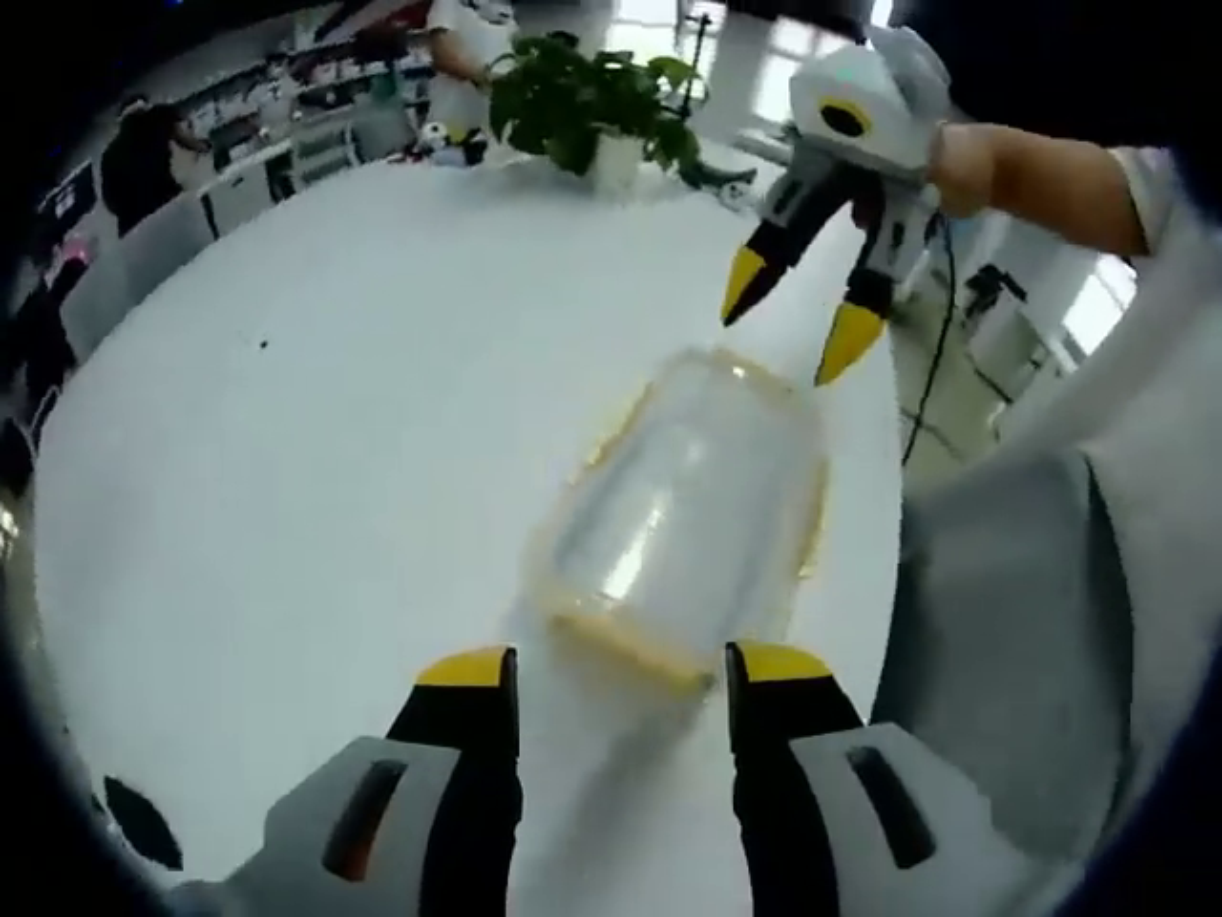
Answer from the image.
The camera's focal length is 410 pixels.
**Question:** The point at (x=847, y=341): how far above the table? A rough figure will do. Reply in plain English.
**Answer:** The point at (x=847, y=341) is 13 centimeters above the table.

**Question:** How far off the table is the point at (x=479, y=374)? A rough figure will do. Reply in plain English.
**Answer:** Measured up from the table, the point at (x=479, y=374) is at 0 centimeters.

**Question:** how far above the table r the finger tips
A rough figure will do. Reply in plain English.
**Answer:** The tool tip's height over the table is 8 centimeters.

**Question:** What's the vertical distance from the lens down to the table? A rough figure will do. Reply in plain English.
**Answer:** The lens's height over the table is 21 centimeters.

